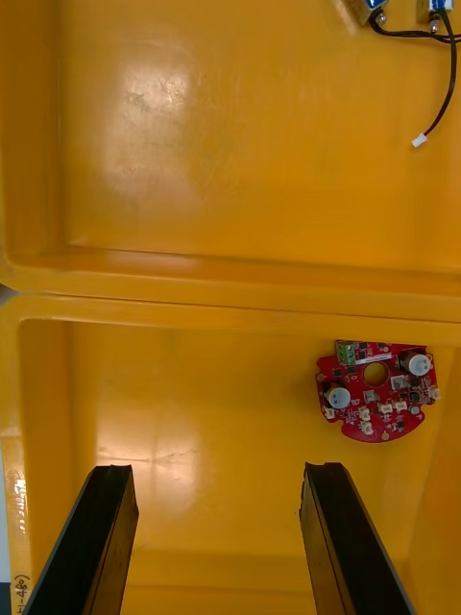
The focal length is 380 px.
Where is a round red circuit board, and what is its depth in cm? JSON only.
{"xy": [377, 389], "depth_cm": 29.0}
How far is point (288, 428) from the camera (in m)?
0.307
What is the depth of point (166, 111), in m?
0.252
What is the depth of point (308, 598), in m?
0.341
